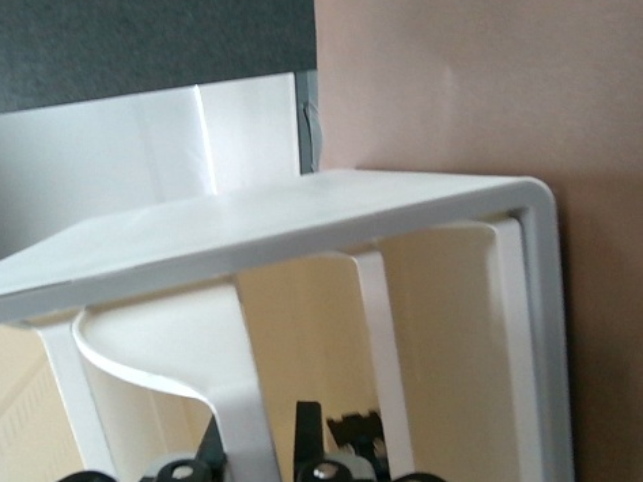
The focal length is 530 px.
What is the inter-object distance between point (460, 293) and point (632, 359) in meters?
0.091

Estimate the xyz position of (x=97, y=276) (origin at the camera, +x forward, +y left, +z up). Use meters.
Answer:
(0.208, 0.090, -0.014)

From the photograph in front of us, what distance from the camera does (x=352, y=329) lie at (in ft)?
0.906

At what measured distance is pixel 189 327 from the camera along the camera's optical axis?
0.182 meters

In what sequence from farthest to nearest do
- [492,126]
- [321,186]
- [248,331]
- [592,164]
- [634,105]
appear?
[321,186] → [492,126] → [592,164] → [634,105] → [248,331]

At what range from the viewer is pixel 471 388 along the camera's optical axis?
0.313 m

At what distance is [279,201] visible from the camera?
340 millimetres

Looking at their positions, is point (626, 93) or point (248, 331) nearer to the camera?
point (248, 331)

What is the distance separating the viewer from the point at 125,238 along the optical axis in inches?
12.02

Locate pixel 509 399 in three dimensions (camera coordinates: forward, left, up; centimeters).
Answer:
(27.0, -9.5, -8.1)

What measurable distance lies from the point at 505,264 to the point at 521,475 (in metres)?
0.115

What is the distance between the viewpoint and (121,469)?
223 millimetres

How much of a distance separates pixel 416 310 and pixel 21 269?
215mm

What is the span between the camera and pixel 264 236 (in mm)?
218

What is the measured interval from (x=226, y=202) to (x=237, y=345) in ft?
0.815

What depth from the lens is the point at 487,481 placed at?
0.319 m

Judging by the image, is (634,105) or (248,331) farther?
(634,105)

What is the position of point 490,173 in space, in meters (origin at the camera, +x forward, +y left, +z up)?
(0.303, -0.095, 0.038)

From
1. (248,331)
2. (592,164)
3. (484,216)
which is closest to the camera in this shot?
(248,331)

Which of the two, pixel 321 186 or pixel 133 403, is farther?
pixel 321 186

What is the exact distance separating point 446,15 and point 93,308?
25.9 centimetres

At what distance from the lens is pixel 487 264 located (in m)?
0.261

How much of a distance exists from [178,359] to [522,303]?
6.57 inches
